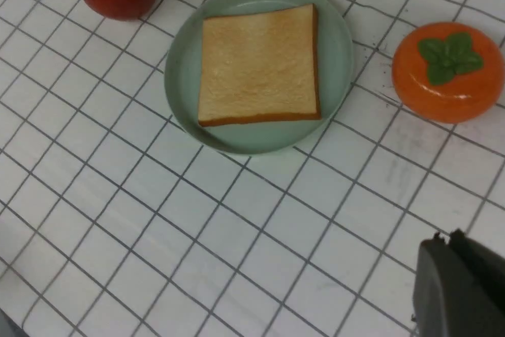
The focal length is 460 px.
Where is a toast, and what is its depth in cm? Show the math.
Position in the image: (259, 50)
Opposite edges: (201, 68), (316, 61)
Size in pixels = √((316 - 201)² + (68 - 61)²) = 115 px
True size ≈ 11.3 cm
Depth = focal length · true size / size in pixels = 460 · 11.3 / 115 = 45.2 cm
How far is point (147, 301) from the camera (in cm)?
41.1
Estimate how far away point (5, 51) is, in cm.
54.6
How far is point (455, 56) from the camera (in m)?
0.361
